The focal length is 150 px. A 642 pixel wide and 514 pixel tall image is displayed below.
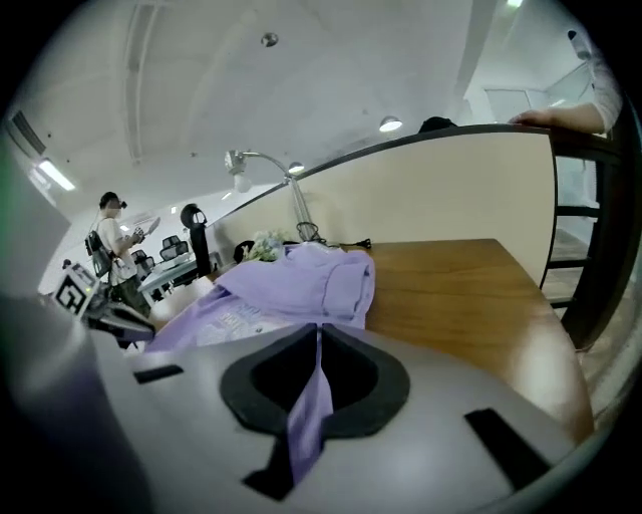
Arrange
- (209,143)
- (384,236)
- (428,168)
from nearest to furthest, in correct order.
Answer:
1. (428,168)
2. (384,236)
3. (209,143)

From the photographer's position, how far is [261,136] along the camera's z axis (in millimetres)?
3259

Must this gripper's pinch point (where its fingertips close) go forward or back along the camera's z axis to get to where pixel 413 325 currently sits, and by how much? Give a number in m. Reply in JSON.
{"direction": "forward", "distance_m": 0.046}

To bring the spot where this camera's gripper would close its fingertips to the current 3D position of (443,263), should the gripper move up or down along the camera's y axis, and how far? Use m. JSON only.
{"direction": "up", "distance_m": 0.028}

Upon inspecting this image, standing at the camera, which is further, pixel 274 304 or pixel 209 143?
pixel 209 143

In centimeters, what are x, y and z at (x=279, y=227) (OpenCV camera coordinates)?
(-17.9, -10.3, 65.1)

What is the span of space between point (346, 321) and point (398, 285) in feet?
0.381

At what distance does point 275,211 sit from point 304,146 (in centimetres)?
485.0

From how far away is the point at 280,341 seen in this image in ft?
0.262

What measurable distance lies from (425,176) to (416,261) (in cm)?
20.8

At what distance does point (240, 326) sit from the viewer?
0.723 feet

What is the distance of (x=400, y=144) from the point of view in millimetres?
302

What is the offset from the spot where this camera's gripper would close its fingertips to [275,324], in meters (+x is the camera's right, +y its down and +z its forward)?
(-0.060, 0.058, 0.102)

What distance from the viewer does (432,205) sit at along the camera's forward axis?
1.024ft

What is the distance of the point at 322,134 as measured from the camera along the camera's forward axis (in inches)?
153.30

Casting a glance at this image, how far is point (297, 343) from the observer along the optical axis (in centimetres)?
8.5

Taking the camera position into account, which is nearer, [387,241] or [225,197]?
[387,241]

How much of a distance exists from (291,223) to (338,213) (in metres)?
0.219

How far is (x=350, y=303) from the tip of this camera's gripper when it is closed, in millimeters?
95

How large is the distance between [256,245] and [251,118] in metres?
3.822

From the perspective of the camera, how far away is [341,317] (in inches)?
7.13

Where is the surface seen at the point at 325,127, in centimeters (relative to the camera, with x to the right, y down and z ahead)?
(15.8, -351.2, 364.4)

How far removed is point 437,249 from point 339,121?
15.755 ft

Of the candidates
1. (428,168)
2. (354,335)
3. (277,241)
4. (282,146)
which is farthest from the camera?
(282,146)

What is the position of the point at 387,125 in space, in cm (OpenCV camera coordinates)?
(153.9, -283.4, 269.6)

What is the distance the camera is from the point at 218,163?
3313 mm

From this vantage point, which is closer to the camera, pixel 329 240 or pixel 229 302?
pixel 229 302
